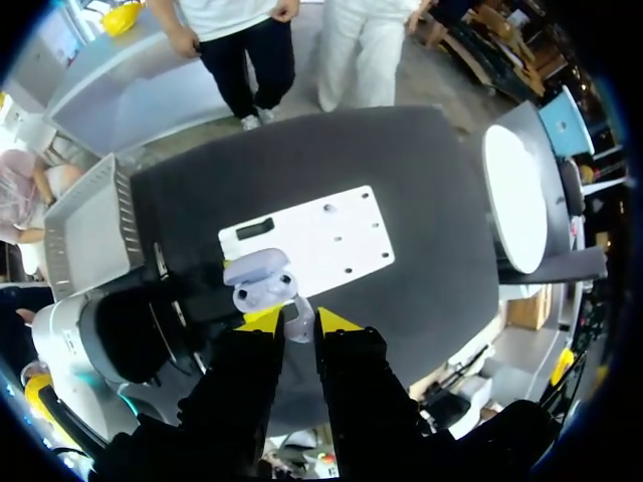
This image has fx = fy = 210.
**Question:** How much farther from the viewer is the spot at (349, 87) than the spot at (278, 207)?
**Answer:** Approximately 43 cm

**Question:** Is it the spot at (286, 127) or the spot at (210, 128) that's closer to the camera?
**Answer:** The spot at (286, 127)

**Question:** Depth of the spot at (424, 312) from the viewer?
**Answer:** Approximately 39 cm

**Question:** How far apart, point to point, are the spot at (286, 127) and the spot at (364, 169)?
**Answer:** Approximately 18 cm

